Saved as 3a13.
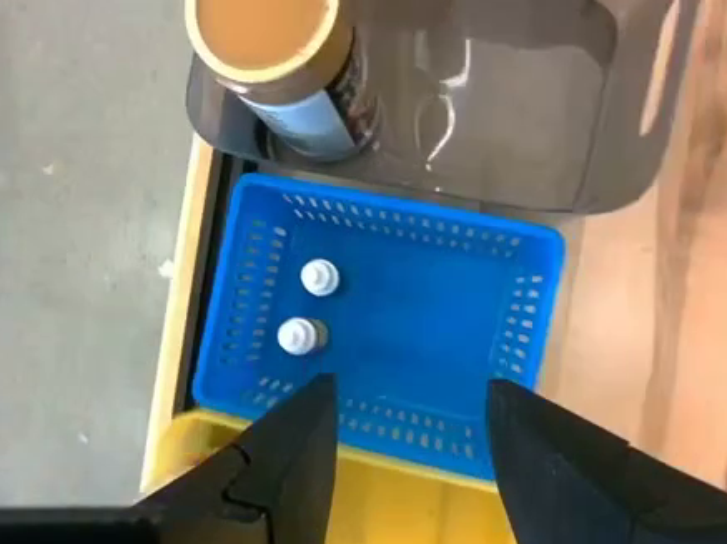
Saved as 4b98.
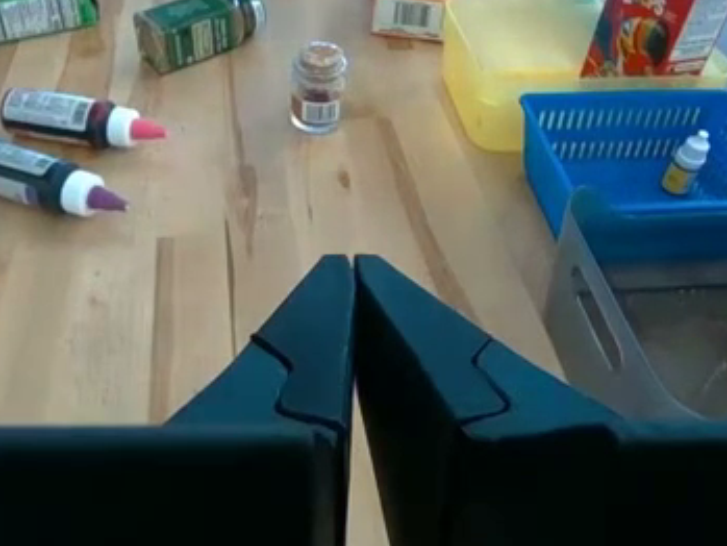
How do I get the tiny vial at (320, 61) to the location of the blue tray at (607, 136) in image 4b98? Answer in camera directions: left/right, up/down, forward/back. 20.0 cm to the right, 5.4 cm down, 1.2 cm back
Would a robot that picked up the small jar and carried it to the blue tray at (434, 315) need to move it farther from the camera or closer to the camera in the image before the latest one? farther
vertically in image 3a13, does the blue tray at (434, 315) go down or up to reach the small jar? up
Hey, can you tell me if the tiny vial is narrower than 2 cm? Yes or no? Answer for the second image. no
